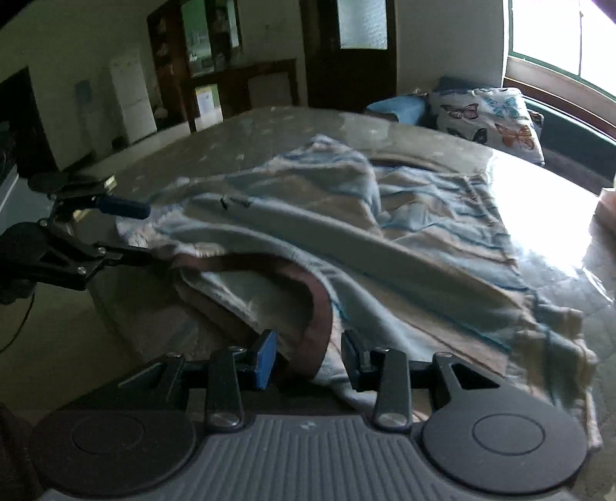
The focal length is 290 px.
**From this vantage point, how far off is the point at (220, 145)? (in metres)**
0.569

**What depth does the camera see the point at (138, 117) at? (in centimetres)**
310.3

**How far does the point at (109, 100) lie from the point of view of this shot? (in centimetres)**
287.7

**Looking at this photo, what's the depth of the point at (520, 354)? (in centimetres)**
17.5

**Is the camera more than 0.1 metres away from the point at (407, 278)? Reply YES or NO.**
YES

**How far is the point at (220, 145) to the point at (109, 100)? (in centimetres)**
415.1

